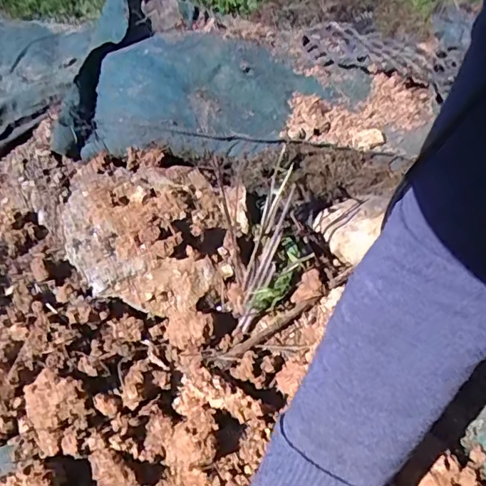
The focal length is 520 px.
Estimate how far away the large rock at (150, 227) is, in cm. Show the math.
Endpoints: (60, 223), (221, 223)
Actual span ≈ 18.4 cm
Apparent span = 221 - 60 = 161 px
Depth = focal length × actual span / apparent span = 520 × 18.4 / 161 = 59.4 cm
